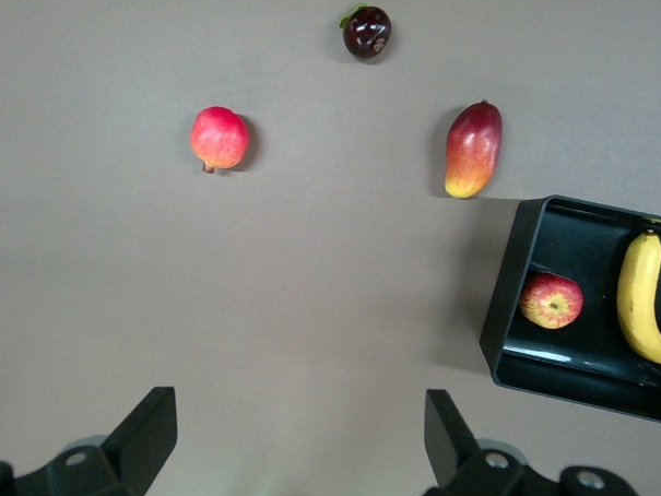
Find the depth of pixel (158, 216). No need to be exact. 63 cm.
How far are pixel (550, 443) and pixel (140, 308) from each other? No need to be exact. 67 cm.
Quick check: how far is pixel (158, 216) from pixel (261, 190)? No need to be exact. 16 cm.
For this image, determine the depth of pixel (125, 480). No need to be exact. 11 cm.
